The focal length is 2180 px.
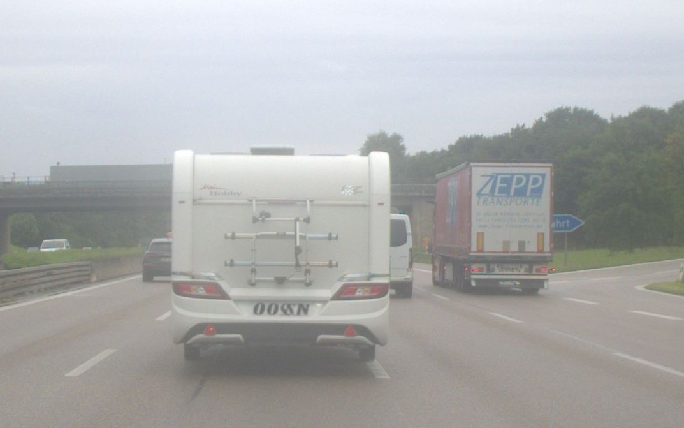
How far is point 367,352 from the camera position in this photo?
2344 centimetres

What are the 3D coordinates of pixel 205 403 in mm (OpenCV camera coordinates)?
(-1259, 1740, 20139)

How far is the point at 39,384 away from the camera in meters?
22.4

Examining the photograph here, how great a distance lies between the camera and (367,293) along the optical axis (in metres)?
23.0

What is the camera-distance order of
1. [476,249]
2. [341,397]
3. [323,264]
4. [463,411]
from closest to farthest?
1. [463,411]
2. [341,397]
3. [323,264]
4. [476,249]

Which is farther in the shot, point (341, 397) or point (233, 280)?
point (233, 280)

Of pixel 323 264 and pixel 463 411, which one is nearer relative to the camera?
pixel 463 411

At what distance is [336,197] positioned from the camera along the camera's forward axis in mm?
23145

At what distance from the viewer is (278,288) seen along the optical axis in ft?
75.7

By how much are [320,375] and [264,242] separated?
6.81ft

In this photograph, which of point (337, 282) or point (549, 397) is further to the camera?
point (337, 282)

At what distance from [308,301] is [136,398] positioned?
3089mm

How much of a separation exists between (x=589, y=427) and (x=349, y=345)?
8481 millimetres

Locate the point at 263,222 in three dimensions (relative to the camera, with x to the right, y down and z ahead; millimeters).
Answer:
(-829, 91, 23138)

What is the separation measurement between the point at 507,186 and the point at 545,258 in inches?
96.5

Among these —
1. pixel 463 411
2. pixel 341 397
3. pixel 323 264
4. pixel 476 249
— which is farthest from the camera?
pixel 476 249

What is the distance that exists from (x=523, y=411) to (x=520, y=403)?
93 centimetres

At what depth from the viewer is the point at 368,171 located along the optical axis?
23.2 metres

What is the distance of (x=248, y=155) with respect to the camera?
76.5 feet

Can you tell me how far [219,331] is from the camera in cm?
2272

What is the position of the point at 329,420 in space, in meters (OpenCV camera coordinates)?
(-0.10, 1.75, 18.63)

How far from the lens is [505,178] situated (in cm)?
6472

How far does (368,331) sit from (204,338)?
1712mm
